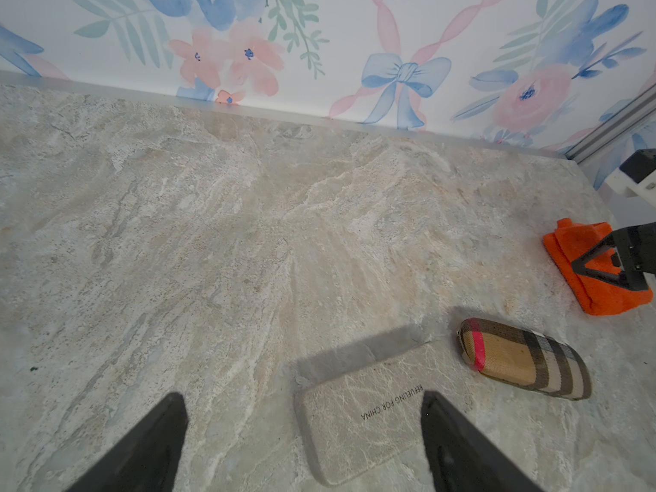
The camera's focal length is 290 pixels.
How long do you think the brown plaid eyeglass case is? Answer in a sentence.
=> It measures roughly 15.4 centimeters.
Tell me how wide the brown plaid eyeglass case is. Tell me briefly.
=> Approximately 6.3 centimeters.
What is the depth value of the brown plaid eyeglass case? Tell me briefly.
=> About 30.3 centimeters from the camera.
